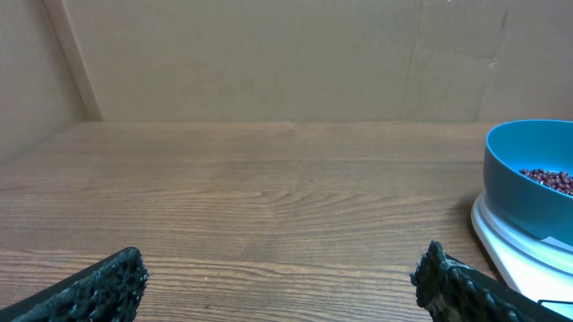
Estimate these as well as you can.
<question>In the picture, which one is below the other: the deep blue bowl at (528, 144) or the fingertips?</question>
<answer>The fingertips</answer>
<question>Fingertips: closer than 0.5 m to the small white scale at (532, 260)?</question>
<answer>Yes</answer>
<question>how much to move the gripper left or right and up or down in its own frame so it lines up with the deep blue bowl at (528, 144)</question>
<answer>Right 0.280 m, then down 0.057 m</answer>
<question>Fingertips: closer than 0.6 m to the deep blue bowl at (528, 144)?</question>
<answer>Yes</answer>
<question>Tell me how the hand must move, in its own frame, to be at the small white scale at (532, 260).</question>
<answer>Right 0.220 m, then down 0.121 m, then forward 0.123 m</answer>
